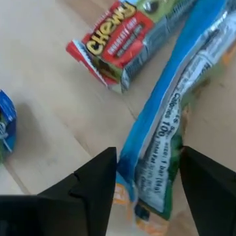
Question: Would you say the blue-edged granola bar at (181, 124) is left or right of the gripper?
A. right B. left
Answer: A

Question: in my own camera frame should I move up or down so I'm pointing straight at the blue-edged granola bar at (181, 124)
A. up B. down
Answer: A

